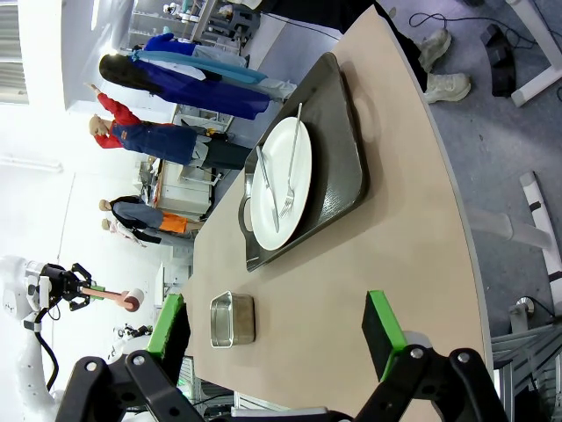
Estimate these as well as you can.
[INFO] the spot at (x=170, y=182) or the spot at (x=457, y=233) nearer camera: the spot at (x=457, y=233)
[INFO] the spot at (x=471, y=265) camera distance: 25.7 centimetres
[INFO] 3D dist the spot at (x=405, y=176) to the spot at (x=322, y=392): 33.0 centimetres
[INFO] the spot at (x=405, y=176) compared to the spot at (x=47, y=168), nearer: the spot at (x=405, y=176)
[INFO] distance between the spot at (x=471, y=265) and the spot at (x=32, y=127): 621.5 centimetres
